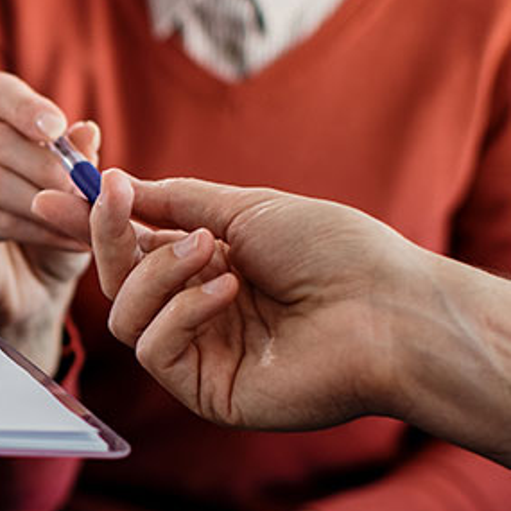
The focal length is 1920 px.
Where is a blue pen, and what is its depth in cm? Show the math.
Location: (77, 169)
Edges: (58, 140), (97, 196)
Size in pixels = sqrt((97 - 58)^2 + (196 - 140)^2) = 68 px
Real size: about 2.9 cm
Depth = focal length * real size / size in pixels = 1920 * 2.9 / 68 = 81.9 cm
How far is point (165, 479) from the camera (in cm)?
100.7
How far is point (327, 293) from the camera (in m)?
0.814
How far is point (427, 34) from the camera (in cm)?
98.0
